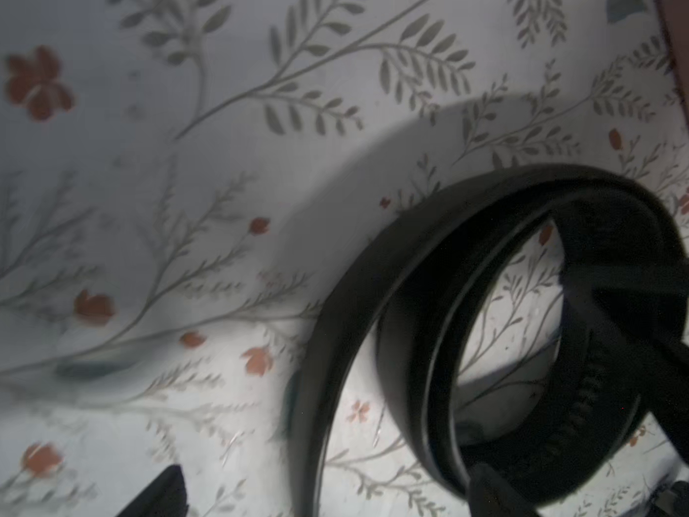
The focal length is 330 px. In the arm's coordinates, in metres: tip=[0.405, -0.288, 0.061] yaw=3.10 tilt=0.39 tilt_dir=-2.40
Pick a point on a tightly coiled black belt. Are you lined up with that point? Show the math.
Tightly coiled black belt: at (442, 267)
Going straight down, the gripper lands at: (300, 413)
Offset right in the image ~ 0.044 m
Offset up in the image ~ 0.055 m
Image right, in the arm's axes = (cos(yaw), sin(yaw)) = (cos(3.10), sin(3.10)) = (-0.999, 0.042)
Image up, in the arm's axes = (-sin(yaw), cos(yaw)) = (-0.042, -0.999)
Move = offset right * image right + offset up * image up = 0.044 * (-0.999, 0.042) + 0.055 * (-0.042, -0.999) = (-0.046, -0.053) m
Target = tip + move = (0.405, -0.288) + (-0.046, -0.053) = (0.359, -0.341) m
Length of the move = sqrt((-0.046)**2 + (-0.053)**2) = 0.070 m
Lined up (within 0.02 m)? 0.070 >= 0.02, so no
